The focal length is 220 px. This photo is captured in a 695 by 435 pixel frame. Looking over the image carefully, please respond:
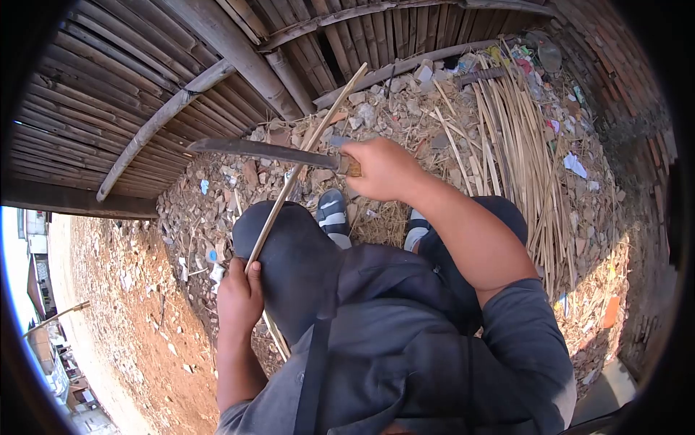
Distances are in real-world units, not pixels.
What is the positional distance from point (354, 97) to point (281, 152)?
561 millimetres

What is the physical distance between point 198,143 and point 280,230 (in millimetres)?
203

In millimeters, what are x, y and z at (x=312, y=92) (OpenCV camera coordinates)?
(-116, -439, 716)

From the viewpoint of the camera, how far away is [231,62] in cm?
42.9

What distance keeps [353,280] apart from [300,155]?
19.5 centimetres

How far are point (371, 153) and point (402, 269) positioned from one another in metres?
0.19

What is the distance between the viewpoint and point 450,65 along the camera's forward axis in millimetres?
722

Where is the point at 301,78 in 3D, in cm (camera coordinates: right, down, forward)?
(-14.4, -45.1, 63.3)

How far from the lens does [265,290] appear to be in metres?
0.39

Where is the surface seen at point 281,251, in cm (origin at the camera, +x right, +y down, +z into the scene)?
(-10.8, 6.4, 37.3)

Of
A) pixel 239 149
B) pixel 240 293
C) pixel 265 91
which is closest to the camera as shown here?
pixel 239 149

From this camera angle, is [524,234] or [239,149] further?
[524,234]

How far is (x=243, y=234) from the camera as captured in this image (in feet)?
1.22

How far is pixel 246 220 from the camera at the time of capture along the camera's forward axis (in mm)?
376

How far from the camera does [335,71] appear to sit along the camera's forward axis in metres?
0.66

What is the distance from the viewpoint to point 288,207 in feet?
1.32

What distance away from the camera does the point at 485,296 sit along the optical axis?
11.25 inches

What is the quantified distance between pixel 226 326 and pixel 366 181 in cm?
30.7

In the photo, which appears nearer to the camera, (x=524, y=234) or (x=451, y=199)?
(x=451, y=199)

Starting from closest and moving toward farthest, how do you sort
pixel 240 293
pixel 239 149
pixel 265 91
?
pixel 239 149
pixel 240 293
pixel 265 91

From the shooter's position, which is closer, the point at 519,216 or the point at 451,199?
the point at 451,199

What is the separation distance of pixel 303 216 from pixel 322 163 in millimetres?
142

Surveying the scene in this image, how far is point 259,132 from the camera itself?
0.80 m
